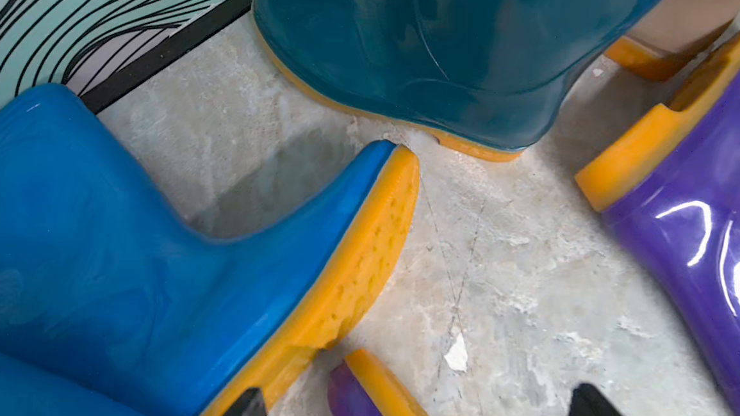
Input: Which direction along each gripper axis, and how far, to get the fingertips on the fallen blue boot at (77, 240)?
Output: 0.202 meters left, 0.070 meters down, 0.145 meters forward.
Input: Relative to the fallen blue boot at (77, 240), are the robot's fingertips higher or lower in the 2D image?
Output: Lower.
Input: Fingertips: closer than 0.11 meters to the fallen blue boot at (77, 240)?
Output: No.
